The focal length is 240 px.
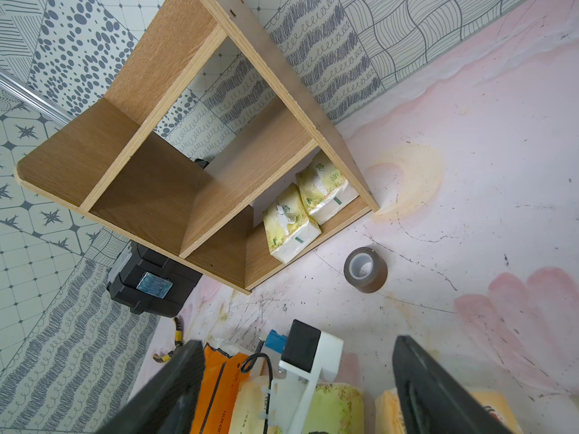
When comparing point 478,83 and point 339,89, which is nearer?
point 478,83

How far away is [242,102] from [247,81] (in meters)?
0.062

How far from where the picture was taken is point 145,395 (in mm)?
68

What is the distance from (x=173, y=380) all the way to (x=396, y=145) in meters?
0.478

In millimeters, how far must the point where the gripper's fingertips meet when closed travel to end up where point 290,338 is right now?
112

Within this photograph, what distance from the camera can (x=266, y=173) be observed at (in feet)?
1.174

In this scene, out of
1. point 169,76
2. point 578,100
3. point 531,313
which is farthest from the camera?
point 169,76

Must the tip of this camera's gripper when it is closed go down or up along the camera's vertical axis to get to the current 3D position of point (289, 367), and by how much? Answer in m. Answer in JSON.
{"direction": "down", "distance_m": 0.061}

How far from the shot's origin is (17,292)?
608mm

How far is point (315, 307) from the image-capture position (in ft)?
1.306

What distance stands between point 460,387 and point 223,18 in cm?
29.3

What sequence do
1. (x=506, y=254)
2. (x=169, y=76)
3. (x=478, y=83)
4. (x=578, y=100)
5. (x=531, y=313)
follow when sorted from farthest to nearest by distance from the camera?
(x=169, y=76), (x=478, y=83), (x=578, y=100), (x=506, y=254), (x=531, y=313)

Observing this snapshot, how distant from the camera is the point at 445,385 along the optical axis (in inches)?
2.67

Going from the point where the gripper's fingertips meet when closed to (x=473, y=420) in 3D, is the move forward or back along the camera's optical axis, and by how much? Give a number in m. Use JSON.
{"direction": "back", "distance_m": 0.038}

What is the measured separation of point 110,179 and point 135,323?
61.9cm

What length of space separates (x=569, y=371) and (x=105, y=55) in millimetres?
959

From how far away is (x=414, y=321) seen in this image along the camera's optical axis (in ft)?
0.949

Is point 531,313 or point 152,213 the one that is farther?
point 152,213

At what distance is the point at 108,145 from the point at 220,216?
23.7cm

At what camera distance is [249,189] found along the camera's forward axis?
36.7 centimetres

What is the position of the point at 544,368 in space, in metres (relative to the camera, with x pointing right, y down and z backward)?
(0.218, 0.121, -0.204)

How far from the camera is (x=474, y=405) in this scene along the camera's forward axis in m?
0.061

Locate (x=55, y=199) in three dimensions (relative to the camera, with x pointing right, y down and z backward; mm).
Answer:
(-314, -22, -334)

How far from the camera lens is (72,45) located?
61.6 cm

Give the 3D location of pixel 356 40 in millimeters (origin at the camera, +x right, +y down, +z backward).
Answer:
(148, -362, -522)

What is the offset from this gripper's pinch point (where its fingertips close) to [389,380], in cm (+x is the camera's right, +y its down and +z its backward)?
(11.1, 12.5, -18.1)

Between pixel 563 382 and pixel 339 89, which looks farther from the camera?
pixel 339 89
